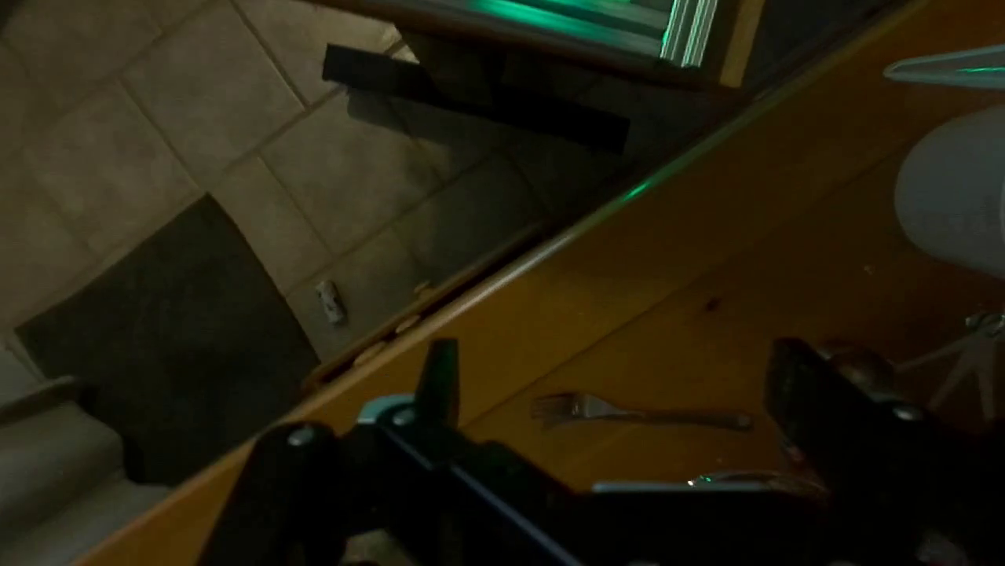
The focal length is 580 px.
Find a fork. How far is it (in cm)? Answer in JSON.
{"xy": [599, 407], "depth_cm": 46.2}
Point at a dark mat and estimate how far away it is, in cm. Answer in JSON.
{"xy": [173, 337], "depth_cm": 144.1}
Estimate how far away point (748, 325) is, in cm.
45.1
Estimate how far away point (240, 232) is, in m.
1.433
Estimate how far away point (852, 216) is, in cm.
43.5
